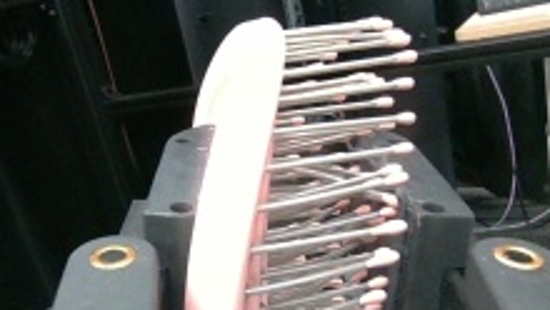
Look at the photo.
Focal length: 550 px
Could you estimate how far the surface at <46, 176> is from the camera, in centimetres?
135.4cm
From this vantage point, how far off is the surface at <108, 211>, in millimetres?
1470mm
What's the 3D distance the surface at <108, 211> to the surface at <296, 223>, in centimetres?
146.3cm
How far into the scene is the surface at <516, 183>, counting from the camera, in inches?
63.6in
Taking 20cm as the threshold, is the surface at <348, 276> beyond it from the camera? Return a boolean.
False
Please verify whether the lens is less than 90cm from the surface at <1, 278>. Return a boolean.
False
